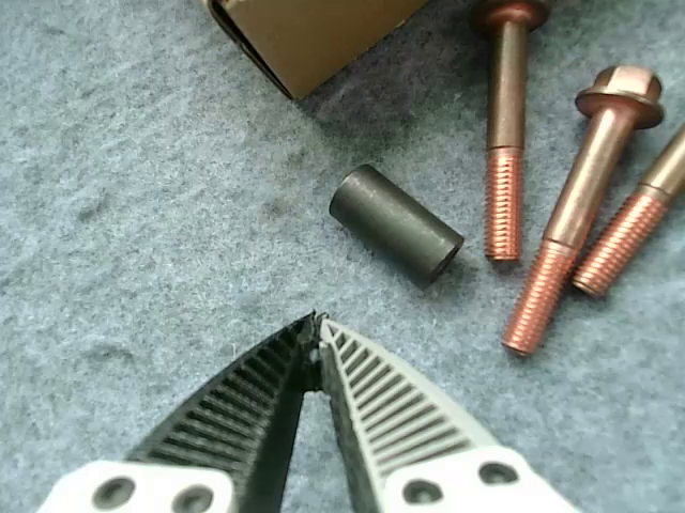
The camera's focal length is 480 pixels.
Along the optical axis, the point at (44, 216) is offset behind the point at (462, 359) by 4 cm.
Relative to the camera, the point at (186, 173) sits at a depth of 16 cm.
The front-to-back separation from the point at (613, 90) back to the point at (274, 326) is 3 cm.
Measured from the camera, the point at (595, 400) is 12 cm away.
